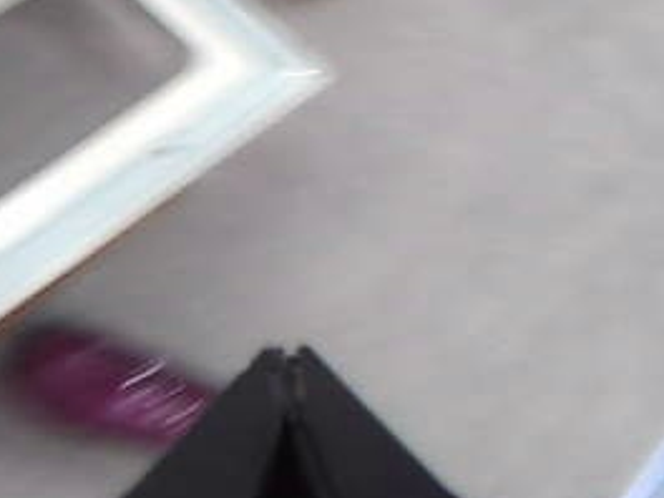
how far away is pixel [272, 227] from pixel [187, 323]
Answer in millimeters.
64 mm
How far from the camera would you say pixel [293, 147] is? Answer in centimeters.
57.2 cm
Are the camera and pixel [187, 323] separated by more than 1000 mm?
no
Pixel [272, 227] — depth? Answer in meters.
0.552 m
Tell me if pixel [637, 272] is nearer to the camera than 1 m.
yes
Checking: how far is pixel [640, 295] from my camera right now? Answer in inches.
22.6 in
